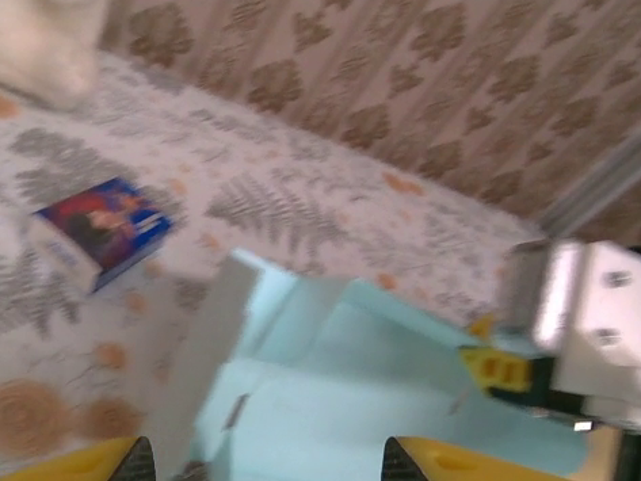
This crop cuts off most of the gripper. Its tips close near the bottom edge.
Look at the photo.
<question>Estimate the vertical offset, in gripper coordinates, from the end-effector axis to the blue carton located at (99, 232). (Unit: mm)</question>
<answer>42 mm down</answer>
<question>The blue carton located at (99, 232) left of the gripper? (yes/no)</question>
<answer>yes</answer>
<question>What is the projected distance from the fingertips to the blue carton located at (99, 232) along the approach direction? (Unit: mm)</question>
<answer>approx. 212 mm</answer>
